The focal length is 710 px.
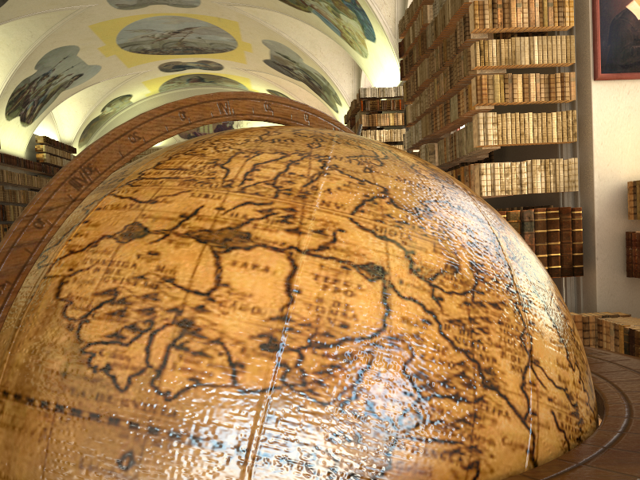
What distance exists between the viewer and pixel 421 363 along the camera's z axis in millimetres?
685

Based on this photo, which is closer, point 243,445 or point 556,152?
point 243,445

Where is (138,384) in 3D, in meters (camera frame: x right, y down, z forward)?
(-0.17, 0.14, 0.67)

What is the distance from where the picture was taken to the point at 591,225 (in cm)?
600

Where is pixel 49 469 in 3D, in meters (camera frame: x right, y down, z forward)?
(-0.26, 0.22, 0.68)

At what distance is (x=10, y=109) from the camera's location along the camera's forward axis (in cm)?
2215

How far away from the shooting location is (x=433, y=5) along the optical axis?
25.3ft

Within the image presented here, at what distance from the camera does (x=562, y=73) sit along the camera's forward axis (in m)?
5.89

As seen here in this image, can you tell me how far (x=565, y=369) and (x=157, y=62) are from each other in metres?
26.9

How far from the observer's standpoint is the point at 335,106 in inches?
943

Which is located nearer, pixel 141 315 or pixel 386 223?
pixel 141 315

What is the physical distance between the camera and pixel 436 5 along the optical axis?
7.54m

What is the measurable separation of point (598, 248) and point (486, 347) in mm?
5645

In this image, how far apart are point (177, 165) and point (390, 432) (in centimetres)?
41

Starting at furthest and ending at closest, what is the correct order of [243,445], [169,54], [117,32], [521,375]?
[169,54]
[117,32]
[521,375]
[243,445]

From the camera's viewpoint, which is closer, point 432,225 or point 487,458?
point 487,458

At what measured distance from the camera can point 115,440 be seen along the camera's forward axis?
2.16 ft

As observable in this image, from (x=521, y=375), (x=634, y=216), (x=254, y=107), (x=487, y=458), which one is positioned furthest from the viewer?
(x=634, y=216)

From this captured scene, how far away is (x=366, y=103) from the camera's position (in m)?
13.7

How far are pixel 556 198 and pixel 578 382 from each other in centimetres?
602

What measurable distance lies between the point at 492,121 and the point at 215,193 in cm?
539

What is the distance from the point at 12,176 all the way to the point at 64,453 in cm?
2299

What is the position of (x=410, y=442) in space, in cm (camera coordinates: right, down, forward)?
(9, 19, 66)
